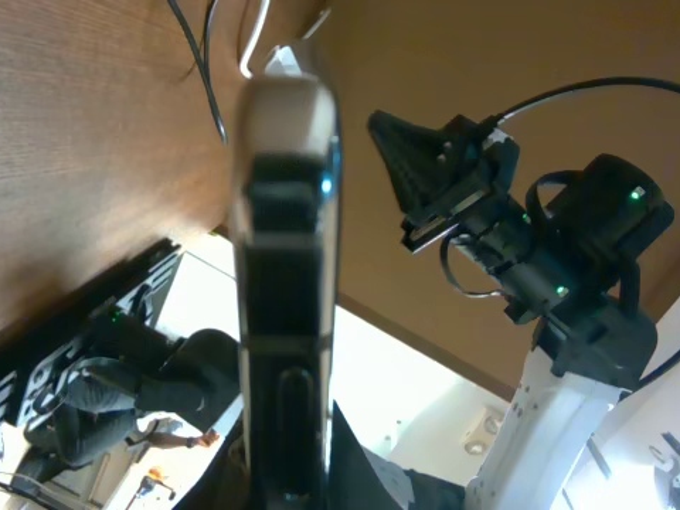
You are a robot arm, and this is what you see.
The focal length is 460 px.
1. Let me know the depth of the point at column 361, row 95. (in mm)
Roughly 815 mm from the viewpoint.
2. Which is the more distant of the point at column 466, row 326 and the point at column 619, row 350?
The point at column 466, row 326 is farther.
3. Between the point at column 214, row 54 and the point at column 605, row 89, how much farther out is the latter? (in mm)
Just about 331 mm.
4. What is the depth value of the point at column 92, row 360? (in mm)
It's 391 mm away.
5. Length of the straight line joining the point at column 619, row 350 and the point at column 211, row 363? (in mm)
330 mm or so.
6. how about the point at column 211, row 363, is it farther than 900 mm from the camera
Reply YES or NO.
NO.
